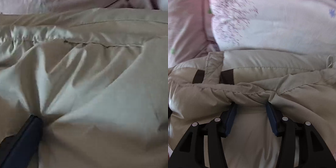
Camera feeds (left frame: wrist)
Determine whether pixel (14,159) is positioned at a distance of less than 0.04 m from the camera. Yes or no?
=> No.
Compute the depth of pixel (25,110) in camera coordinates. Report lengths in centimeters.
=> About 12.6 cm.
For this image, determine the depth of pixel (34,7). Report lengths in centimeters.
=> About 18.4 cm.
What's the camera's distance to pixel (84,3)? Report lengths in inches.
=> About 7.9 in.
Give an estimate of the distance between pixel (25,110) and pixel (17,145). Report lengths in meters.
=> About 0.040 m.
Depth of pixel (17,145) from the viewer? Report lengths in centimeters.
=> About 9.0 cm.
